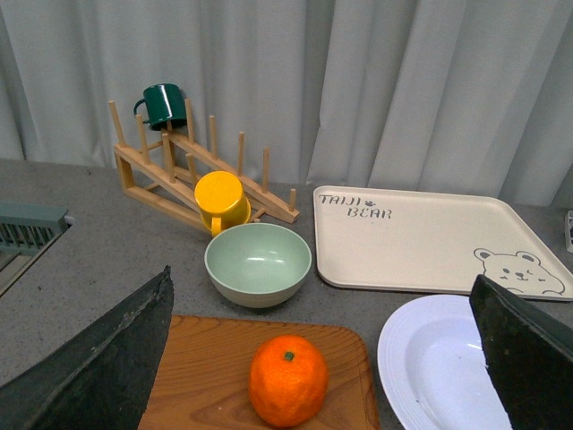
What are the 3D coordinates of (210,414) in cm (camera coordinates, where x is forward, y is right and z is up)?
(33.4, -7.1, -18.3)

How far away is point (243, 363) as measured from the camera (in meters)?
0.381

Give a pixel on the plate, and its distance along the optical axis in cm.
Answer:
(440, 367), 39.8 cm

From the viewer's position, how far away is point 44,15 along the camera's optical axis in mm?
604

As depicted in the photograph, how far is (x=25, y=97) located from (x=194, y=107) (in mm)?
336

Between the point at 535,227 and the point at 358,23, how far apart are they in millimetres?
500

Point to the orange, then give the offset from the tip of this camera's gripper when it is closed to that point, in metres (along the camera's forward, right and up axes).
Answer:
(288,381), offset (0.197, -0.008, -0.116)

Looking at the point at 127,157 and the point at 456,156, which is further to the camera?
the point at 456,156

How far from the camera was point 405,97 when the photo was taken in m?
0.623

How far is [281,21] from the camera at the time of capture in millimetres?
577

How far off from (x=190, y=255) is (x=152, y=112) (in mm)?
296

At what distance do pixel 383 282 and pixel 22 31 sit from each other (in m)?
0.732

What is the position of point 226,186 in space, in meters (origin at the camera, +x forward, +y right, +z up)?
(0.501, -0.084, 0.047)

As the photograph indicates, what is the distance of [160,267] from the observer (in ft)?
1.683

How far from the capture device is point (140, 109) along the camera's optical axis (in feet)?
2.241

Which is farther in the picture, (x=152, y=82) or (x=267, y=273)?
(x=152, y=82)

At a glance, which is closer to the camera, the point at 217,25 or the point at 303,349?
the point at 303,349

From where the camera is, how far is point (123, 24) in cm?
61.0

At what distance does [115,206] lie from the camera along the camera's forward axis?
0.644 m
